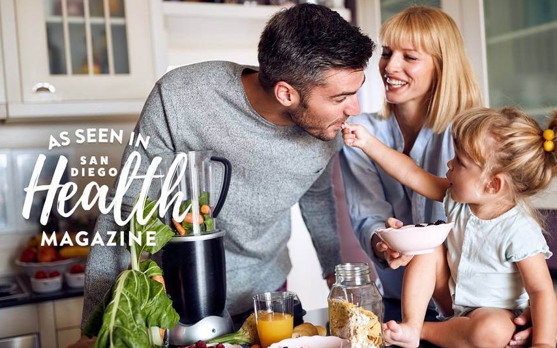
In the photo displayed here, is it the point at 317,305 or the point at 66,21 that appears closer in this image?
the point at 66,21

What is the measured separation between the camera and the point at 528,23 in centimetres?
220

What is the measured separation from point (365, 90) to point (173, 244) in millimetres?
2314

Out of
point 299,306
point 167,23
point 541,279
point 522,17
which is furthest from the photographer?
point 167,23

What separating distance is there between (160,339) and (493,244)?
66cm

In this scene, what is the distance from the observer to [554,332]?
1.07 m

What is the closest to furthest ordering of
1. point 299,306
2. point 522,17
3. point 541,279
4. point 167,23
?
1. point 541,279
2. point 299,306
3. point 522,17
4. point 167,23

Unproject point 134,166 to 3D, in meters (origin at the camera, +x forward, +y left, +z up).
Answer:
(1.47, 0.36, 0.02)

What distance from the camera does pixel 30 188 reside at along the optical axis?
2.55 meters

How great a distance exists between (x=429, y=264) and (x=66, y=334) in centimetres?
171

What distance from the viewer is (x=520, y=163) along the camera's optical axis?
1.18 m

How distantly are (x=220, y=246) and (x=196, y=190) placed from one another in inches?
5.1

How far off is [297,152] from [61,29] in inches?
57.7

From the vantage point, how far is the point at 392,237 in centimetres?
109

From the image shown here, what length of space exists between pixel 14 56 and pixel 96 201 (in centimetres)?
84

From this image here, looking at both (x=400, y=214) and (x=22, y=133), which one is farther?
(x=22, y=133)

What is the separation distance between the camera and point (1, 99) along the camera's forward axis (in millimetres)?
2466

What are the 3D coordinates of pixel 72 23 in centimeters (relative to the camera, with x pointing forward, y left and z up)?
(259, 89, 65)

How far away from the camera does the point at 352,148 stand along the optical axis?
1.70 m

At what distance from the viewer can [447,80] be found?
1554 mm

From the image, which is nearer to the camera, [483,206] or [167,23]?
[483,206]

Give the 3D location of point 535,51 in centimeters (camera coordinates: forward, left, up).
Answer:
(219, -94, 45)

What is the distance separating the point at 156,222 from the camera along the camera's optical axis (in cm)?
116
